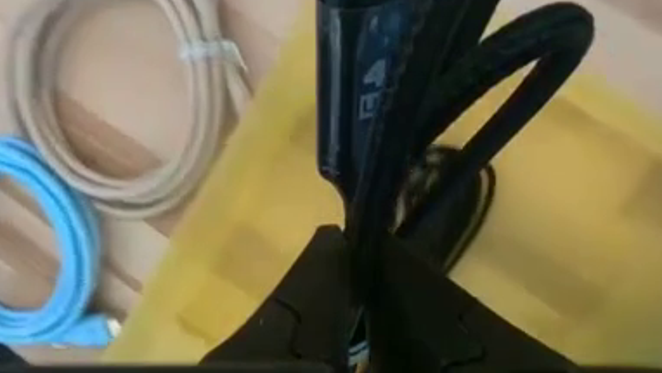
Operator: Out of point (586,219) and point (385,2), which one is the farther away? Reply in plain English.
Robot: Point (586,219) is the more distant one.
Operator: Give me the range from the camera to point (357,268). Reply in plain English.
Robot: Looks like 0.089 m.
Operator: Checking: how far is point (385,11) from my camera right now? Reply in plain English.
Robot: Looks like 0.088 m.
